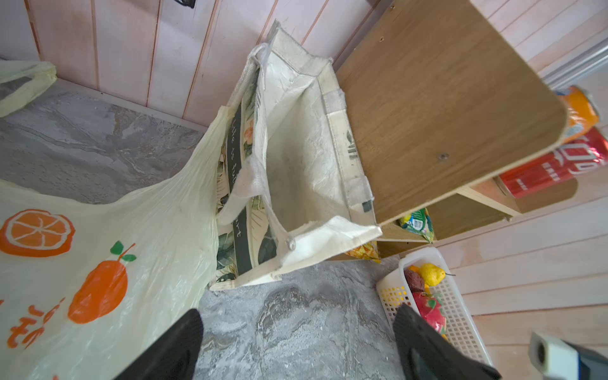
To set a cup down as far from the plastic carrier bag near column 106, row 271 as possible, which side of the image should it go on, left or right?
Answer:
right
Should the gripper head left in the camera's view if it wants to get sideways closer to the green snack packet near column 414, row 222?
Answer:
no
